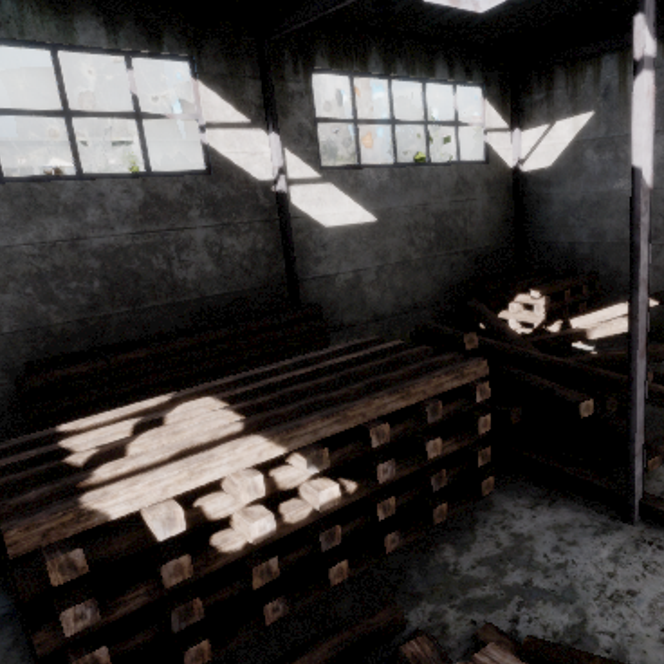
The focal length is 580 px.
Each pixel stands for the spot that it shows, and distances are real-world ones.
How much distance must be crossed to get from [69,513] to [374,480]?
296 cm

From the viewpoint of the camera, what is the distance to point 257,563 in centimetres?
575

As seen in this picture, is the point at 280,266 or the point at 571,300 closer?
the point at 280,266

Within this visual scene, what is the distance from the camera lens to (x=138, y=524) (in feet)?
18.0

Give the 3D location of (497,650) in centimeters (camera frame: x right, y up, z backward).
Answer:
(99, -189, -330)

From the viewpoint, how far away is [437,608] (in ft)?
19.5

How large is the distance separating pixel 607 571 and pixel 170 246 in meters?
9.09

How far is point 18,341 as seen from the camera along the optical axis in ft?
33.8

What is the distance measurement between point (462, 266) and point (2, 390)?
1074cm

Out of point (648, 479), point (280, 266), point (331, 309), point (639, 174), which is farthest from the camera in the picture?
point (331, 309)

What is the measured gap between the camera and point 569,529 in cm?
686

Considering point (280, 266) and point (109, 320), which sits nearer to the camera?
point (109, 320)

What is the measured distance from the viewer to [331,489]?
6081 mm

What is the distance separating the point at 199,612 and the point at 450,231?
12.0 m

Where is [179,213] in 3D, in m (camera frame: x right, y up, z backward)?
(-2.73, 2.20, -11.39)

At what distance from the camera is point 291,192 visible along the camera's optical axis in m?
12.6

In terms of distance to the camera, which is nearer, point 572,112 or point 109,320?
point 109,320

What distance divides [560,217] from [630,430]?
10.5m

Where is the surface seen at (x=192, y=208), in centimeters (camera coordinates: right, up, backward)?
(-253, 233, -1151)

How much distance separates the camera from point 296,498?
640cm

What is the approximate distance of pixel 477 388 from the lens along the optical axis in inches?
282

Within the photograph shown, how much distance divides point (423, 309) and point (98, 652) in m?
11.4

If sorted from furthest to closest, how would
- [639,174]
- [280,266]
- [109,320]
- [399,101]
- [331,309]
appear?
[399,101] → [331,309] → [280,266] → [109,320] → [639,174]
